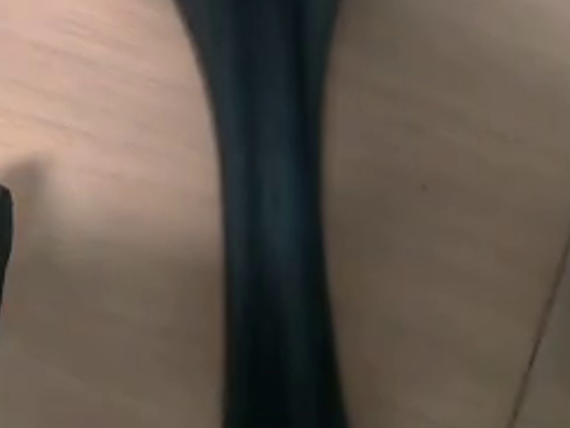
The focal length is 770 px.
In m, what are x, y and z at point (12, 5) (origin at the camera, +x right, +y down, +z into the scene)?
(-0.056, -0.043, 0.154)

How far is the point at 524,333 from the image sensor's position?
139 millimetres

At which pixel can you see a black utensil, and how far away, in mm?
[279,375], 127 mm

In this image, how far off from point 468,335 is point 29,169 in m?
0.088

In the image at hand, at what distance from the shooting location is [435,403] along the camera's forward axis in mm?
136

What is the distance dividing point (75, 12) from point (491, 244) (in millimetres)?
93

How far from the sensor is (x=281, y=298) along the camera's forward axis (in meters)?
0.131

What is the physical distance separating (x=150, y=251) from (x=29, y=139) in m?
0.033

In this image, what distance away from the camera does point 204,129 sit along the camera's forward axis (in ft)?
0.483

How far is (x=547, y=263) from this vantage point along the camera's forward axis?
0.142 m

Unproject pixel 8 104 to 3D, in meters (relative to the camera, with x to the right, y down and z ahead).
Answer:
(-0.055, -0.022, 0.149)

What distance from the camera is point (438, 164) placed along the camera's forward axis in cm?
14.6

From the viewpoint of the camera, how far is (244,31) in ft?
0.460

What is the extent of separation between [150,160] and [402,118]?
49mm

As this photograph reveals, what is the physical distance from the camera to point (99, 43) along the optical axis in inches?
5.96
